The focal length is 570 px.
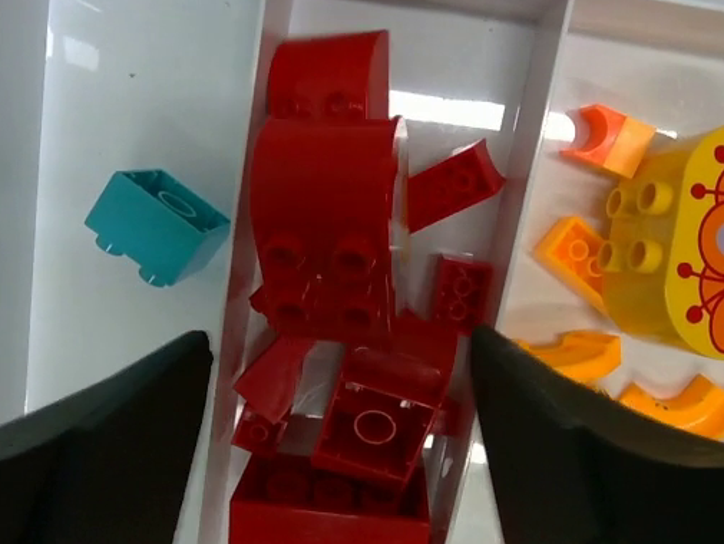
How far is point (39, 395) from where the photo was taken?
21.2cm

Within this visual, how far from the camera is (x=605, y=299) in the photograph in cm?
17.5

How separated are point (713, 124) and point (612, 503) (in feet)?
0.523

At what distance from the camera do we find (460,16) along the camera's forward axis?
0.177m

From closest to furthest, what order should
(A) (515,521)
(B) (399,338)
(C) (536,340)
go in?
(A) (515,521)
(B) (399,338)
(C) (536,340)

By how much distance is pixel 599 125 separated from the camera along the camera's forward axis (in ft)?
0.561

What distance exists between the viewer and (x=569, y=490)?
3.13 inches

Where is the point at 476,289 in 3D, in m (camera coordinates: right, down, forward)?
(0.037, 0.005, 0.182)

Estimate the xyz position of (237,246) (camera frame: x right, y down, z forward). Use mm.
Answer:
(-36, -8, 166)

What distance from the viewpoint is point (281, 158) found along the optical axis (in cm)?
13.2

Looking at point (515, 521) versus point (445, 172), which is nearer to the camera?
point (515, 521)

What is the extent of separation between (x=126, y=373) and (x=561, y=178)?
143mm

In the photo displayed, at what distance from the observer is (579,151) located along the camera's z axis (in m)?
0.174

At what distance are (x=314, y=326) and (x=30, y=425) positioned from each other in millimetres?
73

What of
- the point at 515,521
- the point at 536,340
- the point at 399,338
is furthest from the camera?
the point at 536,340

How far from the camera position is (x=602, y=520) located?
0.068 meters

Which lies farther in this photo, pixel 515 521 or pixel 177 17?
pixel 177 17

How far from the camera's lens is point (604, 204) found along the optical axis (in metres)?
0.185

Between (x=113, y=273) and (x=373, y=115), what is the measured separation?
0.111 m

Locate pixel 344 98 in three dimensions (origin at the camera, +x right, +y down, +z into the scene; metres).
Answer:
(-0.005, -0.047, 0.152)

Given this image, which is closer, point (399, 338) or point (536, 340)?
point (399, 338)

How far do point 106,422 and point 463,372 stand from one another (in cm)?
12.0

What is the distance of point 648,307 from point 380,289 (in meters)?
0.077
